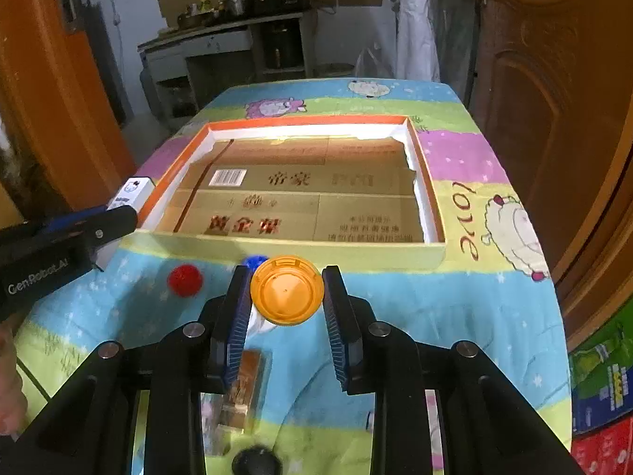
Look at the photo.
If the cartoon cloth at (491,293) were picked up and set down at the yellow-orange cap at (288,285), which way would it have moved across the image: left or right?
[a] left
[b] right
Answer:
a
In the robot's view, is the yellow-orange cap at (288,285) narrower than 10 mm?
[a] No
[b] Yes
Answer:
a
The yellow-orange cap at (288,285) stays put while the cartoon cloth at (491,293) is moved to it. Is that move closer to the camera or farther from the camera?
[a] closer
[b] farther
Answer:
a
